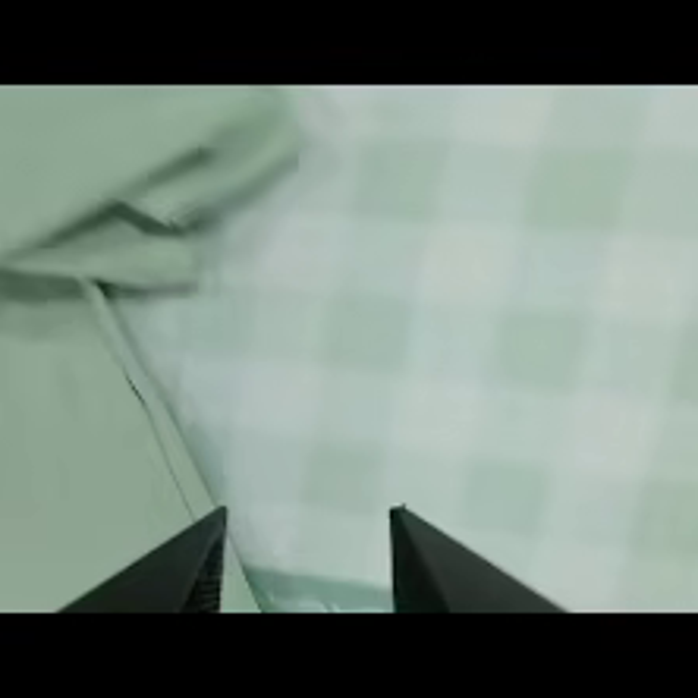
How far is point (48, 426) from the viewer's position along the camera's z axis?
37.8 cm

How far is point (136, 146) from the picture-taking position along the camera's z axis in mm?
352

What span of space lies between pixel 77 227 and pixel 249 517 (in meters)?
0.172

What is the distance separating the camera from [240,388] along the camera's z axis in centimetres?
36.4

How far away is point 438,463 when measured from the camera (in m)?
0.350

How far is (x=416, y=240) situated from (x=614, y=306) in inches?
3.65

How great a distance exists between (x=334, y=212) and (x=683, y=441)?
7.47 inches

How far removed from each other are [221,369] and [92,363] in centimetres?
7.2

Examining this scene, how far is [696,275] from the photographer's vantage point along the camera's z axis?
12.79 inches

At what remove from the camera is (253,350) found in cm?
36.1

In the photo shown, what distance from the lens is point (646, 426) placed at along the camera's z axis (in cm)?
33.3

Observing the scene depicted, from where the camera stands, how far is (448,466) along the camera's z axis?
349mm

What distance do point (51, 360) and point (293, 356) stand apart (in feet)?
0.442

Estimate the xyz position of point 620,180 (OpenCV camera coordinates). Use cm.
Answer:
(11.7, -7.2, 32.6)

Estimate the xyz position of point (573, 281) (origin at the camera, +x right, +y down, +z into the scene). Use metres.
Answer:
(0.100, -0.030, 0.333)

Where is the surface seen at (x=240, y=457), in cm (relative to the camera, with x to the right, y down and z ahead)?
(-5.6, 5.6, 36.8)

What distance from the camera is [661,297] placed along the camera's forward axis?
32.7 cm

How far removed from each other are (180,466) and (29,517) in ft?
0.291
